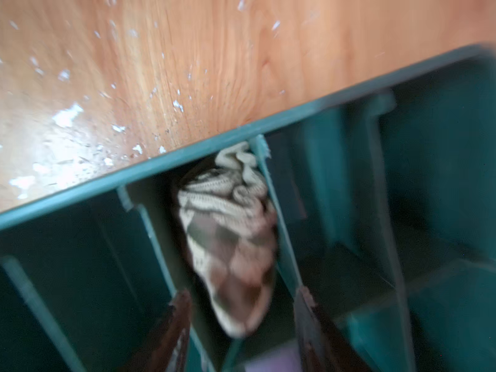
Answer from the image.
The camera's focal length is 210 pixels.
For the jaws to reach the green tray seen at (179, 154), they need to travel 0.02 meters left, 0.06 meters up and 0.01 meters forward.
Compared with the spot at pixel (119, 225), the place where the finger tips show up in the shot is lower.
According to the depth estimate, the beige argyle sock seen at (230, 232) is 0.11 meters from the camera.
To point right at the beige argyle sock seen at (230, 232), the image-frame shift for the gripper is up.
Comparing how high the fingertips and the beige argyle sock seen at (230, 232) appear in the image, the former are lower.
